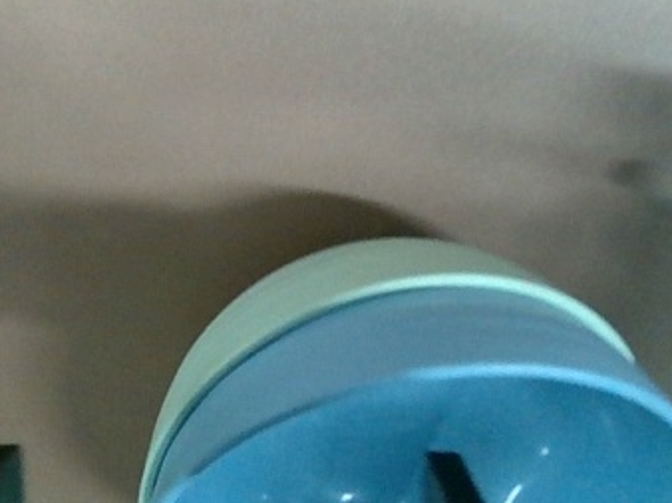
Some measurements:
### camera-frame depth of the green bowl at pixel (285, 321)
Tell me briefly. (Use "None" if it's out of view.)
It's roughly 164mm from the lens.

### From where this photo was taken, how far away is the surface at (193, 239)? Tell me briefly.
210mm, roughly.

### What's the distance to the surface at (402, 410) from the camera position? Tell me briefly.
The depth is 232mm.

